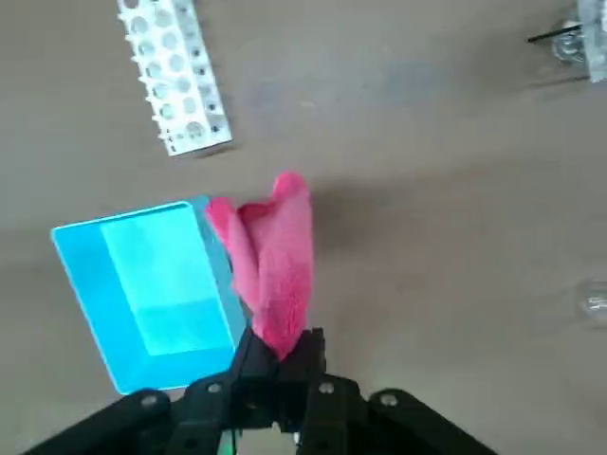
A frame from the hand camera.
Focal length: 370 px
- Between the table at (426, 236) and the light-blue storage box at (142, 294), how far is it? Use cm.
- I get 54.2 cm.
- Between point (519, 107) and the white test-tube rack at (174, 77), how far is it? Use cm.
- I get 50.8 cm.
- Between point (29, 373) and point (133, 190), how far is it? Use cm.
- I get 50.6 cm.
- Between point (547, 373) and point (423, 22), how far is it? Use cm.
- I get 66.0 cm.
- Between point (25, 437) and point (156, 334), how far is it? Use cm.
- I get 46.0 cm.
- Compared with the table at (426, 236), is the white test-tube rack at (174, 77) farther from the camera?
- Nope
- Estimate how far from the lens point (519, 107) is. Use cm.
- About 55.6 cm.
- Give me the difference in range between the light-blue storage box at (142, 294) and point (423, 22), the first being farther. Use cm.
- Close to 17.7 cm.
